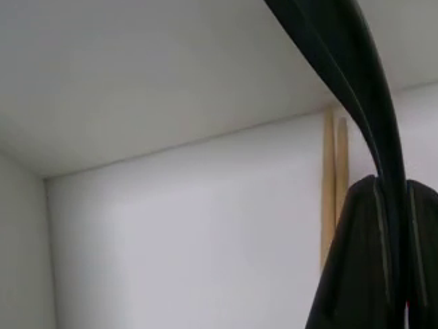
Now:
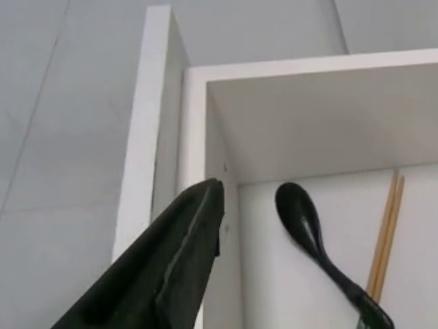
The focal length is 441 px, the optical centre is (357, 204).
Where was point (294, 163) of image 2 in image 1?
[138, 117]
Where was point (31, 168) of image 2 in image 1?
out of view
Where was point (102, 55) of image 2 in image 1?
out of view
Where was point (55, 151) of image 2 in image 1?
out of view
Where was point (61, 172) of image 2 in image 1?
out of view
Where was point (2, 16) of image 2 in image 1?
out of view
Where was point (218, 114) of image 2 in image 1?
out of view
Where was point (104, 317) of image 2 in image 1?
on the gripper
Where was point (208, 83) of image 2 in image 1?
out of view
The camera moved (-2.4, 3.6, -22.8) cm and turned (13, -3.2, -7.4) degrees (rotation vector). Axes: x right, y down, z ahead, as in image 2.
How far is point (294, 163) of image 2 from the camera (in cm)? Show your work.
In image 1: (138, 117)
Lens distortion: small
With the camera's turn undone = (138, 117) rotated by (-13, 3.2, 7.4) degrees = (179, 194)
Disparity in x = 179 - 294 = -115 px
Pixels from centre = 179 - 357 = -178 px
Depth = (focal length * move right - pixels from centre * move ahead) / disparity = (441 * (-2.4) - (-178) * (-22.8)) / (-115) = (-1058.4 - 4058.4) / (-115) = -5116.8 / (-115) = 44.5 cm
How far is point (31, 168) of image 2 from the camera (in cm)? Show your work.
In image 1: out of view, so can't triangulate
Estimated depth ≈ 95.2 cm
